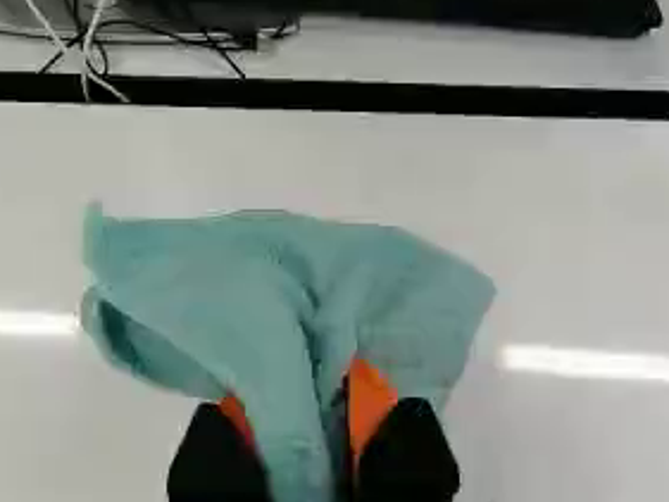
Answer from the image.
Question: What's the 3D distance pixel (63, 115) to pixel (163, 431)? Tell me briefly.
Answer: Approximately 10.6 inches.

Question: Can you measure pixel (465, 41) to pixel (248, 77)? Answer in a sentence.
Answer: I get 7.2 inches.

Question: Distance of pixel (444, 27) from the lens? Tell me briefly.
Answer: Estimated at 19.7 inches.

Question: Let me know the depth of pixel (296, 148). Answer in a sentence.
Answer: I'd estimate 17.1 inches.

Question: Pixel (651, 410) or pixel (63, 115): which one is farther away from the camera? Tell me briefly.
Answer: Pixel (63, 115), I'd say.

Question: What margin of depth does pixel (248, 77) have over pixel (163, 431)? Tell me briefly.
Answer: Roughly 5.5 inches farther from the camera.

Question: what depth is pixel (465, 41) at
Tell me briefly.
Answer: Maybe 19.4 inches.

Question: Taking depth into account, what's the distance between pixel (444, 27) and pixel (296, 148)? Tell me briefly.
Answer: Estimated: 7.0 inches.

